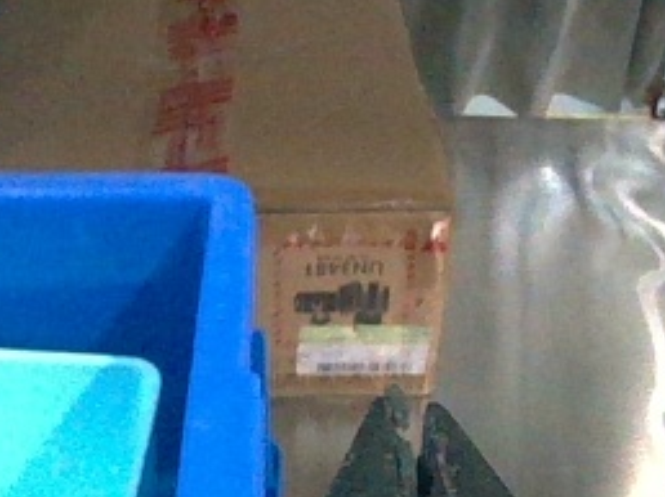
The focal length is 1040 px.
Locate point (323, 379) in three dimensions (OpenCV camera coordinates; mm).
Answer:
(-9, 102, 815)

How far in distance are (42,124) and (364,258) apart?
0.265 meters

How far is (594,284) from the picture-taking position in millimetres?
928

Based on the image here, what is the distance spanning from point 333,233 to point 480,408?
19.0 cm

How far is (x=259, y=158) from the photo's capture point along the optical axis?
0.758m

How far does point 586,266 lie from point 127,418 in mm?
598

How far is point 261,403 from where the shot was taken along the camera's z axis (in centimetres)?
35.8

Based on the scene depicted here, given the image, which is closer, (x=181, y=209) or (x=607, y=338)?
(x=181, y=209)

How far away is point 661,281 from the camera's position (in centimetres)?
93.0

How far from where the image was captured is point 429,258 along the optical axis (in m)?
0.765

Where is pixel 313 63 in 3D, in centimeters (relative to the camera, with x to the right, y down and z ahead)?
(-1.8, -15.8, 86.9)

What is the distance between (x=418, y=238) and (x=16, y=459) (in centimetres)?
37.2

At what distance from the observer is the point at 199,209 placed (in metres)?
0.426

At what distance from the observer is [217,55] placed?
871 mm

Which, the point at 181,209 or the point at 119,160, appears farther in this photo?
the point at 119,160

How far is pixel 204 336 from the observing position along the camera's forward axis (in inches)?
14.27

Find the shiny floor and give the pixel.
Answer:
(627,413)
